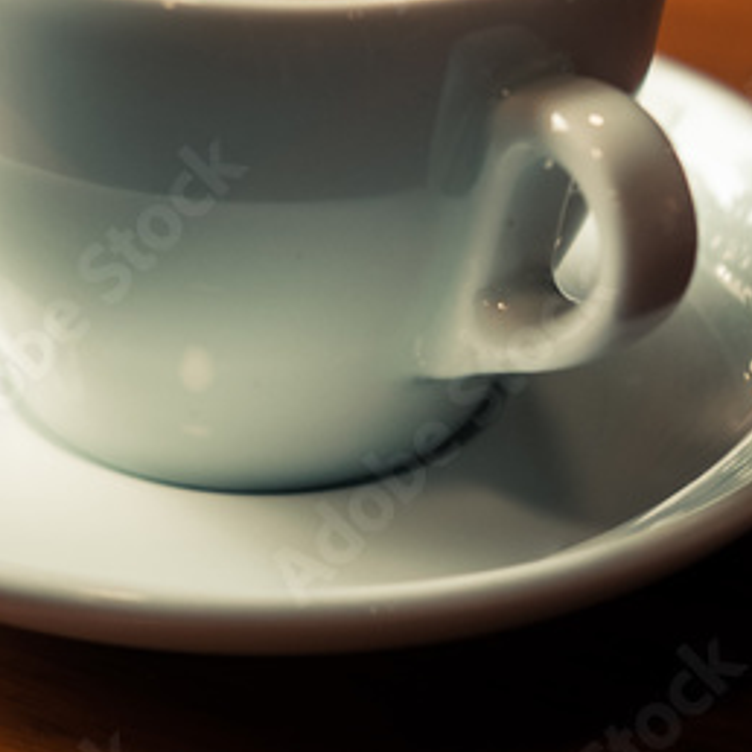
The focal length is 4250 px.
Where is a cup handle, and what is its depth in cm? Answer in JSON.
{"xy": [531, 220], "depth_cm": 47.7}
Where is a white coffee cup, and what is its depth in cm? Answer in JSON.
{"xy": [275, 155], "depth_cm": 46.4}
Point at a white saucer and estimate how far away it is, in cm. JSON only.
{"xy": [53, 537], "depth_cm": 47.1}
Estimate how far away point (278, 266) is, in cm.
47.2
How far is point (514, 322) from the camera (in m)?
0.479
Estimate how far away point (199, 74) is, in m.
0.459
